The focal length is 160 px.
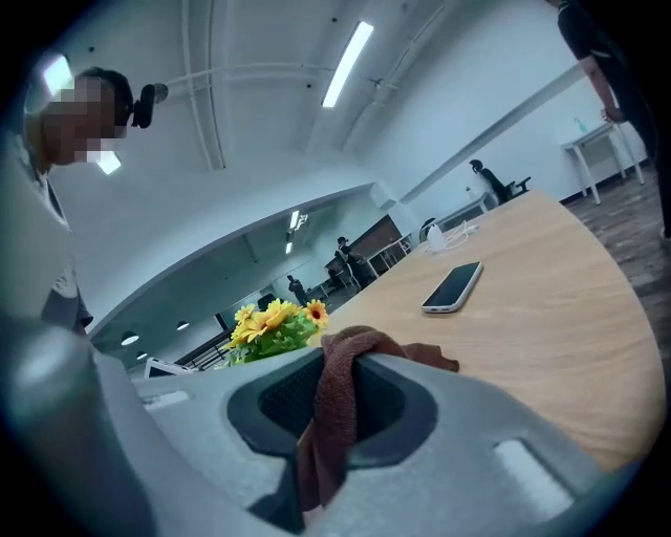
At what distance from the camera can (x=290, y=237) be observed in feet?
17.29

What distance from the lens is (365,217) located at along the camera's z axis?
13.731ft

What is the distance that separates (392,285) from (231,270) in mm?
5593

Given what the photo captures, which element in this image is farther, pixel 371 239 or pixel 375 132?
pixel 371 239

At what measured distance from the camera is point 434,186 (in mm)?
2470

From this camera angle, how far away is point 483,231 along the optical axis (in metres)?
0.45

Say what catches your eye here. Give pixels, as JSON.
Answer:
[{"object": "brown cloth", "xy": [346, 347]}]

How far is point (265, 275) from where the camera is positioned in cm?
510.0

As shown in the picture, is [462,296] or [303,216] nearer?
[462,296]

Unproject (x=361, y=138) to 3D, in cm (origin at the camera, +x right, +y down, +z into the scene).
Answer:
(50.5, -286.6, 288.3)

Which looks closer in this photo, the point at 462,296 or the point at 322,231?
the point at 462,296

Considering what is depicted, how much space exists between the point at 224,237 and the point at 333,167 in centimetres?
234.1

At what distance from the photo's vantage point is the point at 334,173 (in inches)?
109.37

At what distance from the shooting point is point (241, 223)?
2029mm

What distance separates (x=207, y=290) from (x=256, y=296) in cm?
167.1

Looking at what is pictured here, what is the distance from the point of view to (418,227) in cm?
314.9

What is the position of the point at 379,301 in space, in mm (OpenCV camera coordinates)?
(133, 103, 501)

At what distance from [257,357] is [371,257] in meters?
3.88
